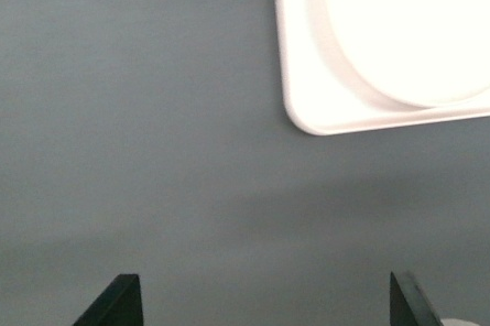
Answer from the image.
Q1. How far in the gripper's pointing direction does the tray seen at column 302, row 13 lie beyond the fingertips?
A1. 212 millimeters

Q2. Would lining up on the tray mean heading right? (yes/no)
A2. yes

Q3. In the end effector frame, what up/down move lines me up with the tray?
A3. up: 151 millimeters

